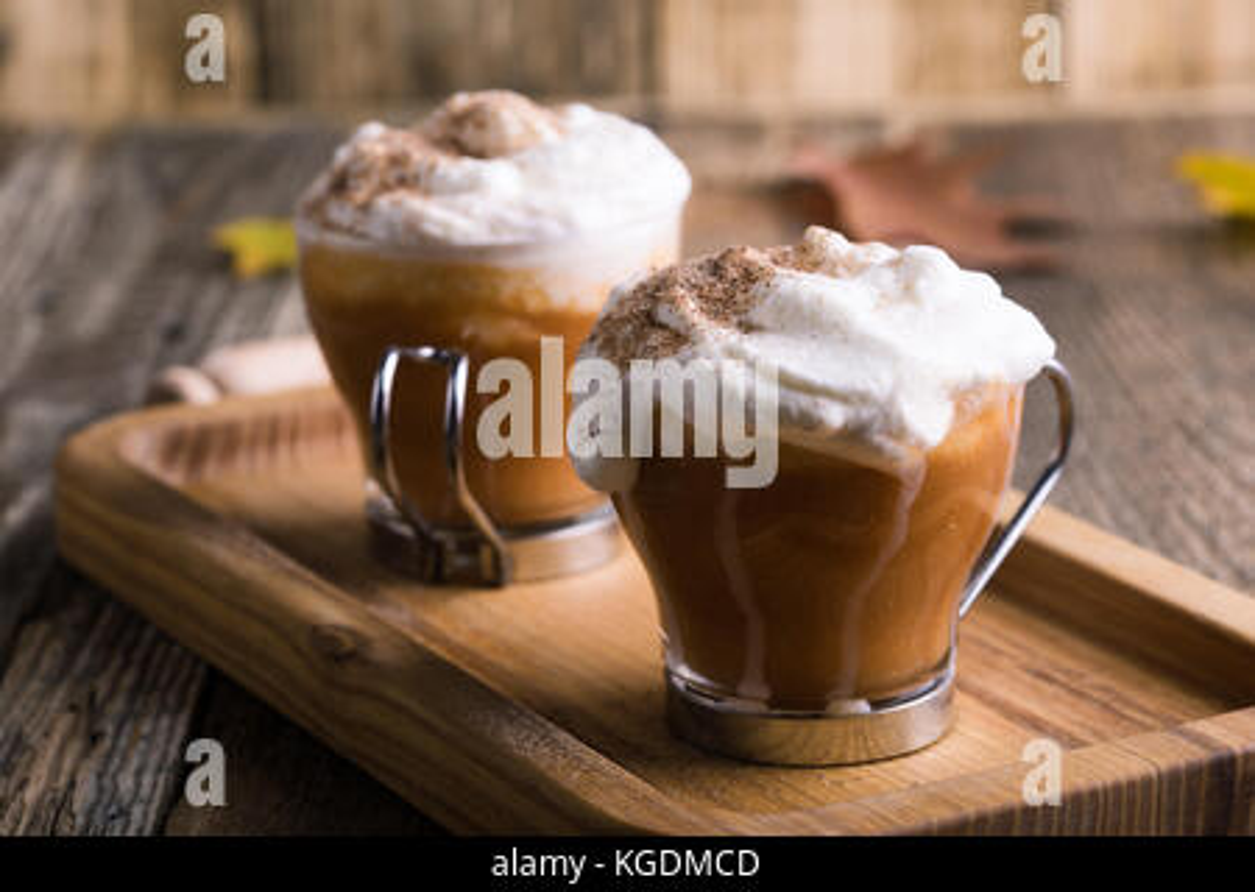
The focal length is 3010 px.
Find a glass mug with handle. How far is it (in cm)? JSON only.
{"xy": [835, 505], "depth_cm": 58.3}
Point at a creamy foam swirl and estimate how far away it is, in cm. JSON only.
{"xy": [835, 338], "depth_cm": 58.1}
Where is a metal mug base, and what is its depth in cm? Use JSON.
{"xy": [810, 726], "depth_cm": 61.1}
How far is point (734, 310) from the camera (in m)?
0.60
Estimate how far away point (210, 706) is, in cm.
67.8
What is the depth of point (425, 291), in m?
0.70
